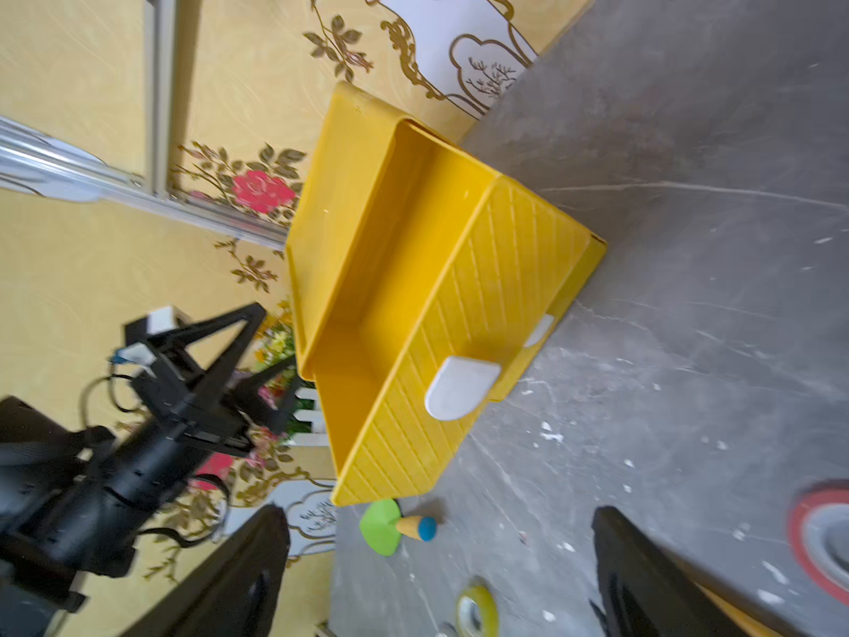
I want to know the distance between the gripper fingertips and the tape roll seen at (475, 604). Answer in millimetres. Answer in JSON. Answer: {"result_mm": 356}
